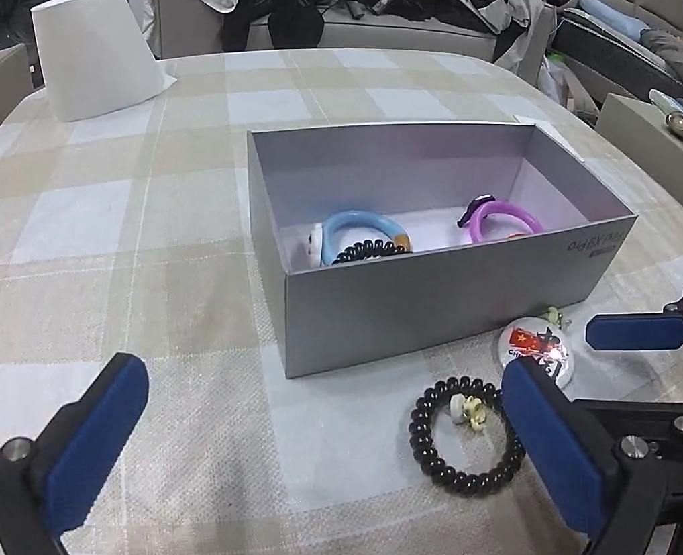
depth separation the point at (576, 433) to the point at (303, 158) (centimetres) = 12.9
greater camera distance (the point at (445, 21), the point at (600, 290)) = point at (445, 21)
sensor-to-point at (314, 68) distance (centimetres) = 43.7
